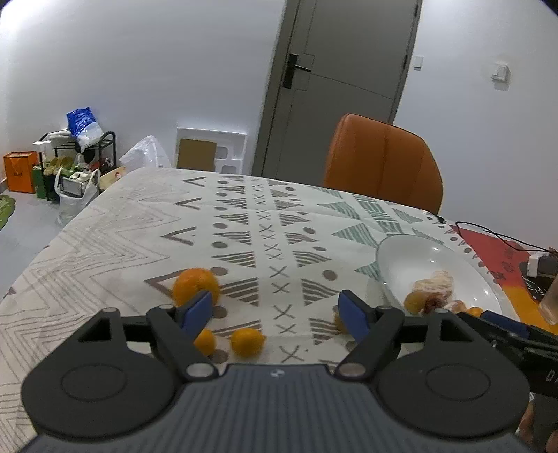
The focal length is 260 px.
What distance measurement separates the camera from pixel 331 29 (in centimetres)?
124.6

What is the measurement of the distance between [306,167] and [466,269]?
1.533 meters

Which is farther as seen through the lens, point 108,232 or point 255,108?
point 255,108

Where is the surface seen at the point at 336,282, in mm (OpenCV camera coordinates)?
(70, 58, 295)

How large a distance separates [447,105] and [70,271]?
5.283ft

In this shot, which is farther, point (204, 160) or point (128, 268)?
point (204, 160)

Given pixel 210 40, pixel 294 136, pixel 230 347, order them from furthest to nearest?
pixel 294 136, pixel 210 40, pixel 230 347

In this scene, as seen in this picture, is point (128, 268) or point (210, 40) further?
point (210, 40)

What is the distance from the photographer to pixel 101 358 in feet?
0.178

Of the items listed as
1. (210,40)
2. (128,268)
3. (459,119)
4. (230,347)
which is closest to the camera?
(230,347)

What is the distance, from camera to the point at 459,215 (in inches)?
40.20

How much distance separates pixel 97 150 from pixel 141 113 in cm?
41.8

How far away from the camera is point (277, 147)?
1.678 metres

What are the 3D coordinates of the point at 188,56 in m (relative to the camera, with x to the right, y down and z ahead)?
(-0.550, -1.099, 1.280)

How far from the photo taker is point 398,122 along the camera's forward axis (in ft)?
5.123

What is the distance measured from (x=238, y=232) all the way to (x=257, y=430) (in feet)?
1.013

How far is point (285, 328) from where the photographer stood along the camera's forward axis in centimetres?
23.3

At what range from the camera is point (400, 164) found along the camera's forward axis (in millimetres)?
801

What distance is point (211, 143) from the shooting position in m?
1.571

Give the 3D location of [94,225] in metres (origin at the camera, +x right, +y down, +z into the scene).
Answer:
(-0.246, -0.010, 0.286)

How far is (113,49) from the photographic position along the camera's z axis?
1.137 m

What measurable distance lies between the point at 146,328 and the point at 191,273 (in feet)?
0.448

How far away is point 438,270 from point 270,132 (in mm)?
1492
